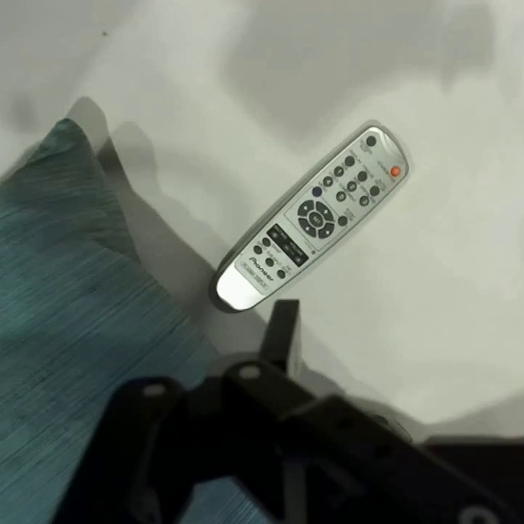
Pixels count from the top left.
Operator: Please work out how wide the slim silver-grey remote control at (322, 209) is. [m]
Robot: 0.049 meters
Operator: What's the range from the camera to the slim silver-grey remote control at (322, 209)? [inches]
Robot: 14.7 inches
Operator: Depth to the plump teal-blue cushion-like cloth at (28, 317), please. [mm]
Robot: 266 millimeters
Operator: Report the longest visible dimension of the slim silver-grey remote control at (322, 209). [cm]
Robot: 17.4 centimeters
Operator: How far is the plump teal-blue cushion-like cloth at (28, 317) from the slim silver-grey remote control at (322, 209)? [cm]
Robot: 19.0 centimeters
